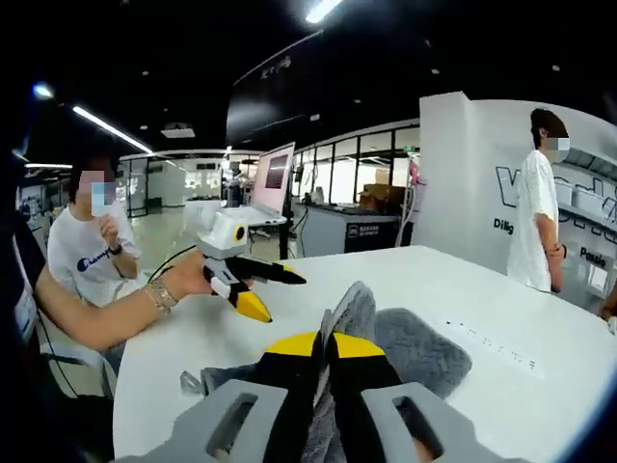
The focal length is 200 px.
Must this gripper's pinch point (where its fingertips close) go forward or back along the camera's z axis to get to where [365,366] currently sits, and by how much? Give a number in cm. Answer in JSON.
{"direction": "back", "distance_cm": 5.2}

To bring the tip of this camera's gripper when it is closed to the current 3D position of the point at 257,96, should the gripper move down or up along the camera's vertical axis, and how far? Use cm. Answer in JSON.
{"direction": "up", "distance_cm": 60.7}

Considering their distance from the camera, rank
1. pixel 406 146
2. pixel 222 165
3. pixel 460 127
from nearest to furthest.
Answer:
pixel 460 127 → pixel 406 146 → pixel 222 165

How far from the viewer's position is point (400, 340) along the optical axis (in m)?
0.271

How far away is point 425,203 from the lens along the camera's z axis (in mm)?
2362

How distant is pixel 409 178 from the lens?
238.5cm

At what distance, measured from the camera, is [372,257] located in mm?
770

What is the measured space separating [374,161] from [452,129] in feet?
6.906

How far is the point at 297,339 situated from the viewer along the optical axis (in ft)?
0.323

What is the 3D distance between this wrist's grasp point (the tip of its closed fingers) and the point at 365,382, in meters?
0.064

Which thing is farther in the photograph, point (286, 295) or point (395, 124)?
point (395, 124)

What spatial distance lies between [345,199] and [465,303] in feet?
14.627

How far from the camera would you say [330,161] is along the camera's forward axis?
5.078 meters

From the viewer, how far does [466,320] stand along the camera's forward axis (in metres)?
0.345

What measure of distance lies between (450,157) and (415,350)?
2.596 m

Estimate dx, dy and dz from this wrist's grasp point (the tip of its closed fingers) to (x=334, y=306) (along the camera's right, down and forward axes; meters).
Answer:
(0.018, 0.083, 0.286)

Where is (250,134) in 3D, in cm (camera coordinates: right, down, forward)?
(-27.7, -42.0, 69.2)

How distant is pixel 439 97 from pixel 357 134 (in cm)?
239.2

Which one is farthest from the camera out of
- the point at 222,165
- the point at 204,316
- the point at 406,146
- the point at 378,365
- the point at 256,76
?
the point at 222,165

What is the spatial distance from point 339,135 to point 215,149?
12.021 feet

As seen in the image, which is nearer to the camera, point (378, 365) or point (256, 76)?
point (378, 365)

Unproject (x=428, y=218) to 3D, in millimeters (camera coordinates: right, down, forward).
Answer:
(1391, -286, 2346)

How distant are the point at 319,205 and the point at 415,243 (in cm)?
139.3

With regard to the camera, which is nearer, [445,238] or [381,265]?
[381,265]

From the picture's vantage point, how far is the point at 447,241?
218.7 cm

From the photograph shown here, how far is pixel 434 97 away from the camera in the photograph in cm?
193.4

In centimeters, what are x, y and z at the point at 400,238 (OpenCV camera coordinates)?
(106.9, -2.6, 256.7)
